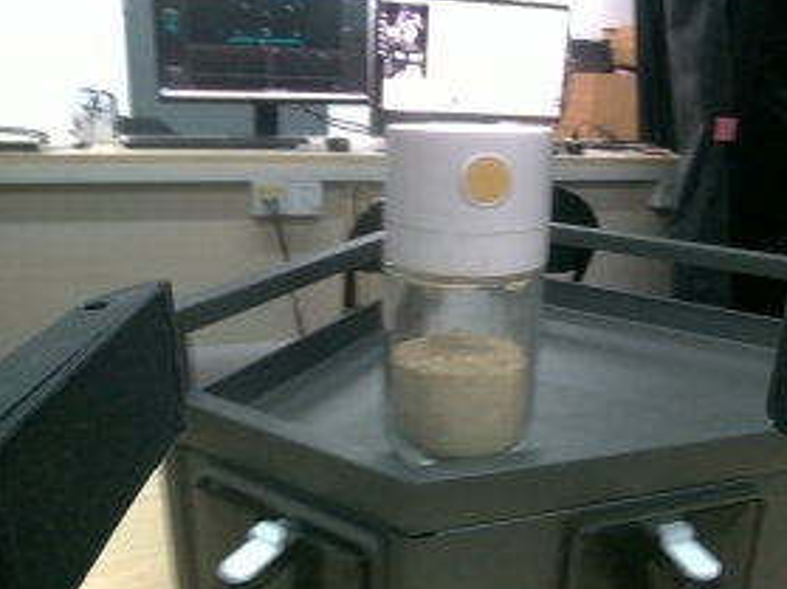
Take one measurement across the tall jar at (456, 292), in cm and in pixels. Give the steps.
Real size ≈ 5.7 cm
Edges: (385, 290), (540, 295)
Size in pixels = sqrt((540 - 385)^2 + (295 - 290)^2) = 155 px
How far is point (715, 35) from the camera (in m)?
1.376
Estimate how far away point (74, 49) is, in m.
3.511
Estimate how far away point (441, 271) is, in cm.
20.9
